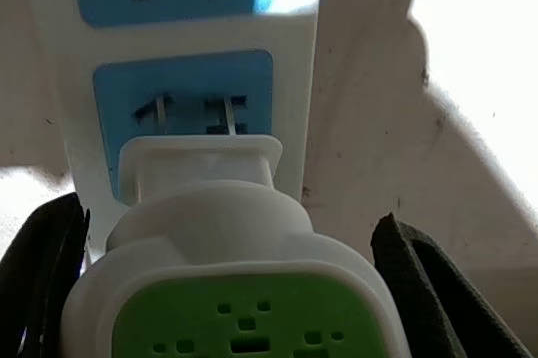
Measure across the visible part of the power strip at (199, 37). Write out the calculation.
Physical size: about 5.0 cm
Endpoints: (53, 73), (317, 9)
Size in the image = sqrt((317 - 53)^2 + (73 - 9)^2) = 272 px
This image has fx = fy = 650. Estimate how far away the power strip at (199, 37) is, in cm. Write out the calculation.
Distance from the camera = focal length * physical size / size in the image = 650 * 5.0 / 272 = 11.9 cm
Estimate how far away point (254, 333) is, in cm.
8.0
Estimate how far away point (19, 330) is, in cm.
9.4
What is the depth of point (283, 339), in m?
0.08
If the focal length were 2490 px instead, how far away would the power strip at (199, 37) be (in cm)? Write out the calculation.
Distance from the camera = focal length * physical size / size in the image = 2490 * 5.0 / 272 = 45.8 cm
